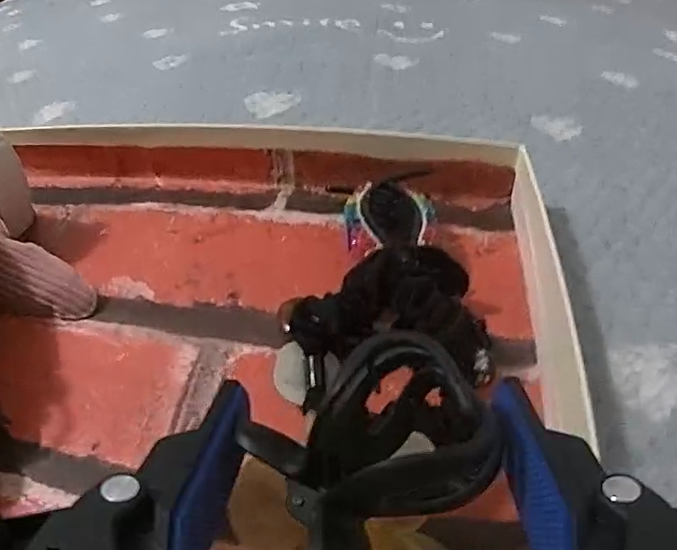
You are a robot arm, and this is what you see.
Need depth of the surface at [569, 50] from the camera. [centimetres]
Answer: 46.4 centimetres
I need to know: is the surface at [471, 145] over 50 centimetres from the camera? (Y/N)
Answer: N
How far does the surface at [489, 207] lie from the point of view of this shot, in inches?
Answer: 10.0 inches
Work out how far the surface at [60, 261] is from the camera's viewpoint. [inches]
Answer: 8.1 inches
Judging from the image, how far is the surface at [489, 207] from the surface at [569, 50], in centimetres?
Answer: 32.7 centimetres
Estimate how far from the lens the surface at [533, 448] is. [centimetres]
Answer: 8.7 centimetres
